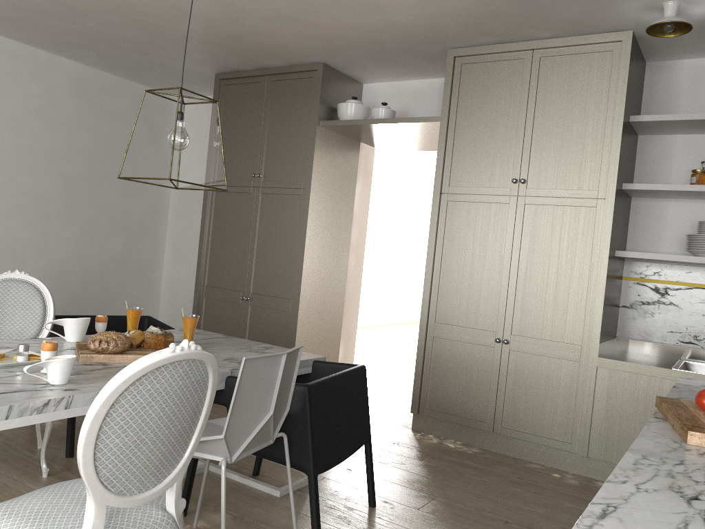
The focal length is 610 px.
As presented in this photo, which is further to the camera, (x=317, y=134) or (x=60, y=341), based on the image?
(x=317, y=134)

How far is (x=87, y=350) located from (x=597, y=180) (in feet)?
8.63

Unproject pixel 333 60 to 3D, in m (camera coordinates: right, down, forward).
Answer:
(-0.13, -1.41, 4.22)

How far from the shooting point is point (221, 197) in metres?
4.78

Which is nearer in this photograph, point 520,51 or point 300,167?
point 520,51

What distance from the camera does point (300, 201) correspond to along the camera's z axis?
4.36 meters

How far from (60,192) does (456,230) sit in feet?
10.6

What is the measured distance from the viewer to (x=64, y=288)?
501 centimetres

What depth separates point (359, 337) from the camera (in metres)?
7.81

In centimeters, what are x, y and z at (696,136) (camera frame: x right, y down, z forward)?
(197, -73, 349)

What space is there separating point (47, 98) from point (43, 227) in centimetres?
101

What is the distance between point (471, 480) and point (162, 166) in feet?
13.5

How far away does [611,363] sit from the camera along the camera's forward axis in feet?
10.5

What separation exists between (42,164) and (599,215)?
406cm

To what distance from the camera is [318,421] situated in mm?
2170

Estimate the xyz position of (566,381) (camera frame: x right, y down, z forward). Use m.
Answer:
(1.17, 0.64, 3.33)

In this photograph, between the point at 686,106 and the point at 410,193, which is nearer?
the point at 686,106

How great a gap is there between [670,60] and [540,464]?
245 centimetres

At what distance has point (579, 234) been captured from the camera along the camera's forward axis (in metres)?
3.33

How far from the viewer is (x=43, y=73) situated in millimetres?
4699

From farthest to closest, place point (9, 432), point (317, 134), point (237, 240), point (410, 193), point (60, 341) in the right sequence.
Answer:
point (410, 193), point (237, 240), point (317, 134), point (9, 432), point (60, 341)

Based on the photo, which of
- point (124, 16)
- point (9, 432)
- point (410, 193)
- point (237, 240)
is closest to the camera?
point (9, 432)

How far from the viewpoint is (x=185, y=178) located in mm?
2649
